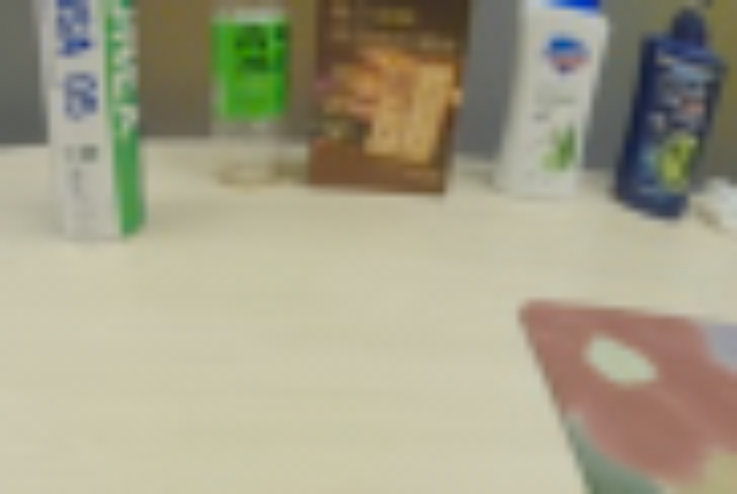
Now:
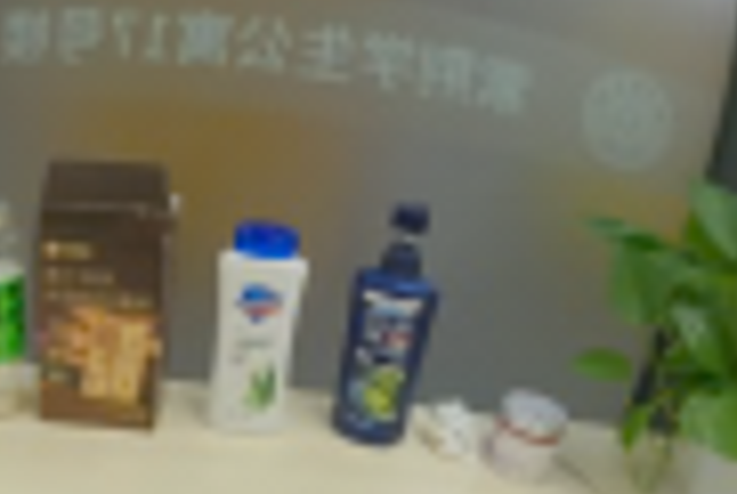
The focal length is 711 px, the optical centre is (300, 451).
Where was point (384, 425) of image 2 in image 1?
[674, 197]
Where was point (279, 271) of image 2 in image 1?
[584, 23]
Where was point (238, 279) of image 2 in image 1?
[545, 28]
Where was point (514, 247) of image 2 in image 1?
out of view
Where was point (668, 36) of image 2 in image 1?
out of view
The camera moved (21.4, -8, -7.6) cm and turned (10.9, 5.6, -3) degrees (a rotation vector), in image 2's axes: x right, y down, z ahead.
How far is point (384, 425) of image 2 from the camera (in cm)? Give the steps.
Same point in image 1: (674, 197)
Lens distortion: too large to triangulate
Depth ≈ 69.6 cm
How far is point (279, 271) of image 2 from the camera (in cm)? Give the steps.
Same point in image 1: (584, 23)
Lens distortion: too large to triangulate
Depth ≈ 60.9 cm
